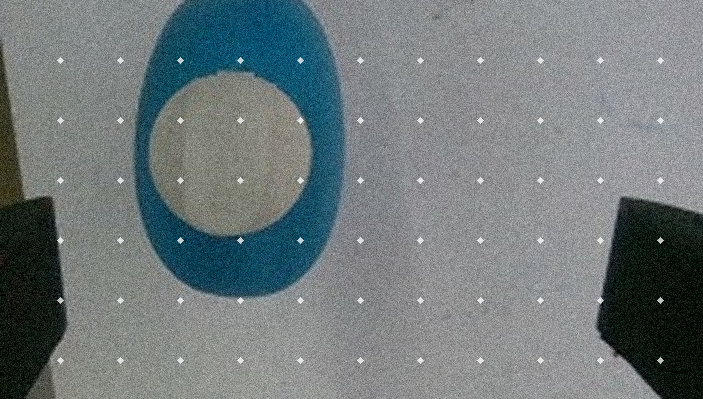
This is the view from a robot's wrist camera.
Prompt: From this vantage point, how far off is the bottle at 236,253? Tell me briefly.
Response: Maybe 14.0 centimeters.

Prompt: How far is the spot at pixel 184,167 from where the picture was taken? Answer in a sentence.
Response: It's 11.0 centimeters away.

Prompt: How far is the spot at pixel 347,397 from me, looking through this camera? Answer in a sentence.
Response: I'd estimate 31.5 centimeters.

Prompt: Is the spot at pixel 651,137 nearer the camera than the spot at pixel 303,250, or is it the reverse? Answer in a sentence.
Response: The closer one is the spot at pixel 303,250.

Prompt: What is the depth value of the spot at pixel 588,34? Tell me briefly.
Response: Maybe 32.8 centimeters.

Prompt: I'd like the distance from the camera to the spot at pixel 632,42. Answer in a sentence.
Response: That's 33.0 centimeters.

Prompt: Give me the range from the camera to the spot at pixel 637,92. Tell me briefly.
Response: 33.1 centimeters from the camera.

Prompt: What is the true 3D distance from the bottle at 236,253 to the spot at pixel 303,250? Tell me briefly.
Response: 1.7 centimeters or so.

